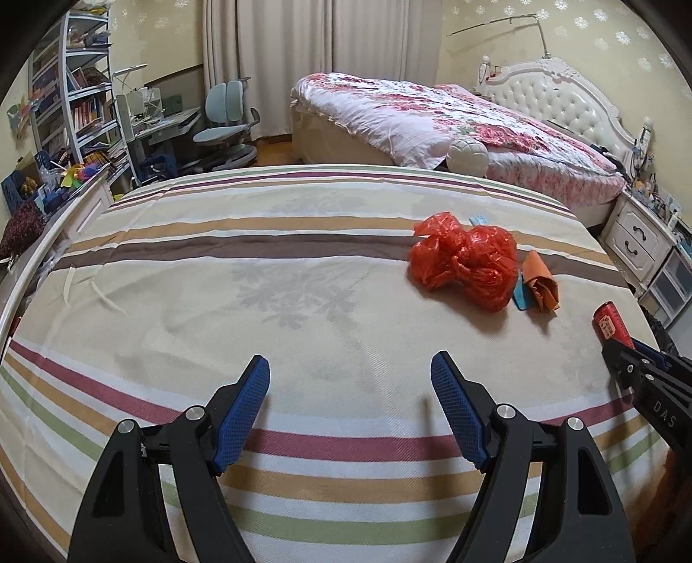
**From the camera, how far is the floral bed at (453, 117)?**
The distance between the lens and the floral bed at (453, 117) is 61.1 cm.

**Please determine how far apart the folded orange paper at (540, 281) and the floral bed at (453, 117) are.**
The actual distance between the folded orange paper at (540, 281) and the floral bed at (453, 117) is close to 70.3 cm.

**Estimate the distance from the camera to the point at (334, 279).**
From the lens, the point at (334, 279) is about 17.6 cm away.

**When you look at this picture and think about how far things are from the camera, which would you say is nearer, the point at (284, 250) or the crumpled red plastic bag at (467, 262)?**
In this photo, of the point at (284, 250) and the crumpled red plastic bag at (467, 262), the one closer to the camera is the crumpled red plastic bag at (467, 262).

